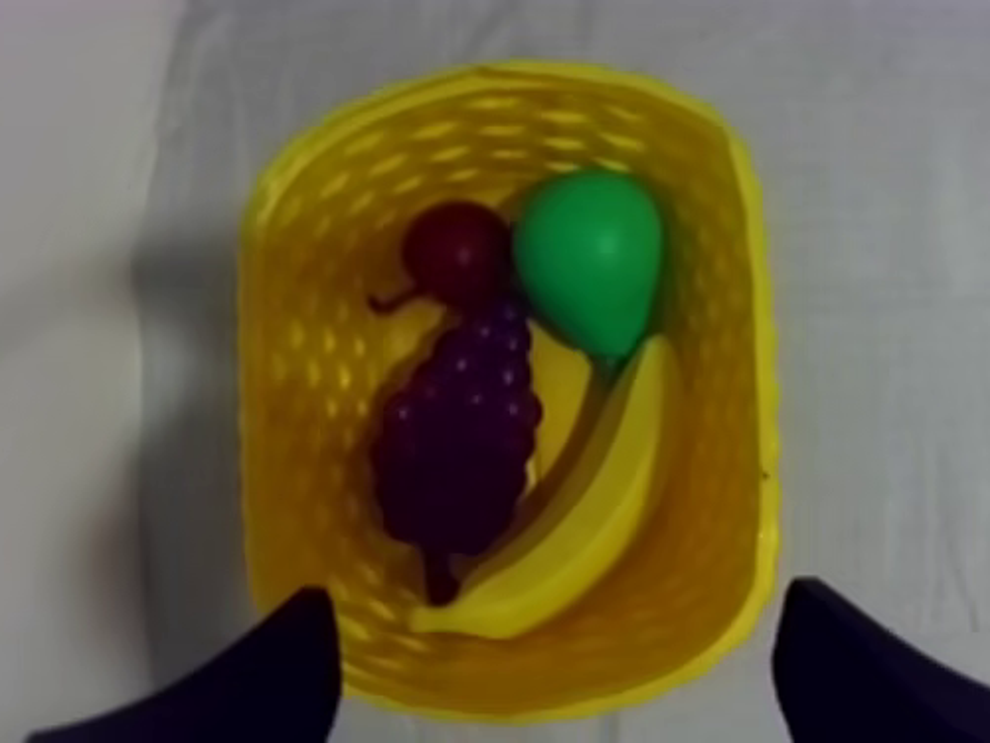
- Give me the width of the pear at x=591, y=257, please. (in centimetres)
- I'd say 6.1 centimetres.
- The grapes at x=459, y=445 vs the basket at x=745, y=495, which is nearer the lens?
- The basket, by the look of it.
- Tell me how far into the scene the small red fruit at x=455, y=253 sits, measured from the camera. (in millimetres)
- Looks like 314 millimetres.
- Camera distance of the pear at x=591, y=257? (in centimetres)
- That's 29.7 centimetres.
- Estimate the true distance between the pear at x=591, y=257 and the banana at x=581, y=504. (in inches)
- ~3.9 inches
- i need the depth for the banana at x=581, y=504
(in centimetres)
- 31.1 centimetres, roughly.
